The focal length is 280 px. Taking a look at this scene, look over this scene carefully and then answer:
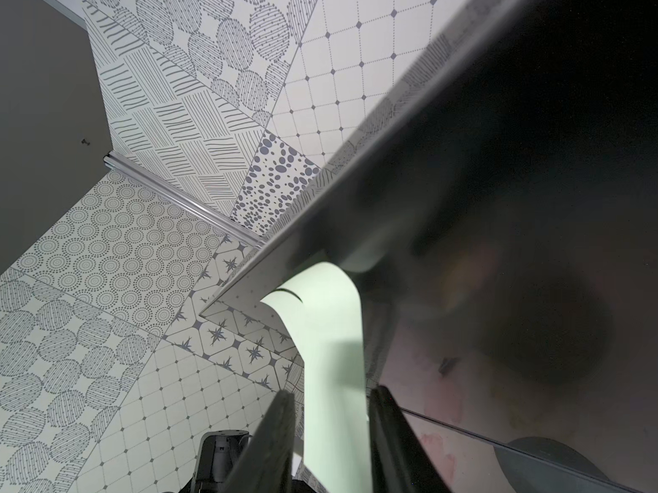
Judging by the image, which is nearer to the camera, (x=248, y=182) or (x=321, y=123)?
(x=321, y=123)

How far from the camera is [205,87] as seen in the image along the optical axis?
19.72 inches

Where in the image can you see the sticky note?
(331, 351)

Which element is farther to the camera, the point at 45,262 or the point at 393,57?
the point at 45,262

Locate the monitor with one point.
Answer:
(562, 189)

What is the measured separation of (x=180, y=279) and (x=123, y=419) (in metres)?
0.305

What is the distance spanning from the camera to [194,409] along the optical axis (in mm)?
681

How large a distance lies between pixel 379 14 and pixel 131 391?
81.0 centimetres

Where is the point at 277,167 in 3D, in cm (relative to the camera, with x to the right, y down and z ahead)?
(-10.9, -15.8, 60.1)

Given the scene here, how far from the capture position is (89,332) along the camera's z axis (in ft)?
2.079

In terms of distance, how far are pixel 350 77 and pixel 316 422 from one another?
41.1 centimetres

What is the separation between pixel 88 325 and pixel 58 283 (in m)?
0.112

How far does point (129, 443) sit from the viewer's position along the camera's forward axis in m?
0.608

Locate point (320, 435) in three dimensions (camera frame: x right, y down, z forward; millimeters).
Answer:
(-3, 67, 110)

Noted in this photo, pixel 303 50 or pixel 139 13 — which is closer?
pixel 303 50

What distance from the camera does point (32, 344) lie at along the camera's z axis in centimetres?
58.4

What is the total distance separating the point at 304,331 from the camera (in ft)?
0.494

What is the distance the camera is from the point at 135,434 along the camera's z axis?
24.30 inches

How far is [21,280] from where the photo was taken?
1.992 ft
